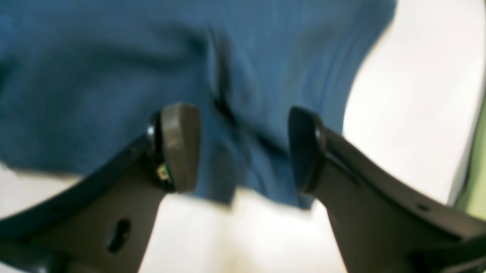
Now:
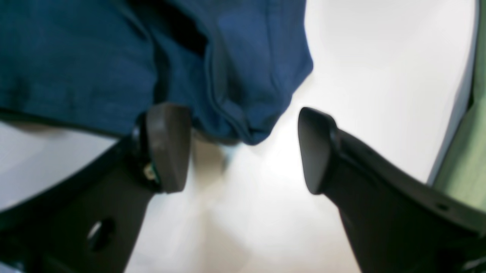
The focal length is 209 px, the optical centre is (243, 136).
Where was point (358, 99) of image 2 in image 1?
hidden
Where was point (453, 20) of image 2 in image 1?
[435, 127]
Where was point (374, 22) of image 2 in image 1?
[373, 131]
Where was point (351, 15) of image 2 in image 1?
[355, 126]
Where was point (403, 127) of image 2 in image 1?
hidden
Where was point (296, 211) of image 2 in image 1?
out of view
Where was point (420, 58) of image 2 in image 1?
[410, 155]
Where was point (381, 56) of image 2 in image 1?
[379, 154]
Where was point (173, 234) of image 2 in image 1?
out of view
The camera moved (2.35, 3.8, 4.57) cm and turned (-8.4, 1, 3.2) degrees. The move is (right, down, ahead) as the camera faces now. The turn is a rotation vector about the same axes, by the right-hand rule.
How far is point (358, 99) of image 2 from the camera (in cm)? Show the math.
Same point in image 1: hidden, so can't triangulate
Estimated depth ~ 14.8 cm
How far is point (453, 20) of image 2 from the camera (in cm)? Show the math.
Same point in image 1: (435, 127)
Lens distortion: too large to triangulate
Estimated depth ~ 15.2 cm
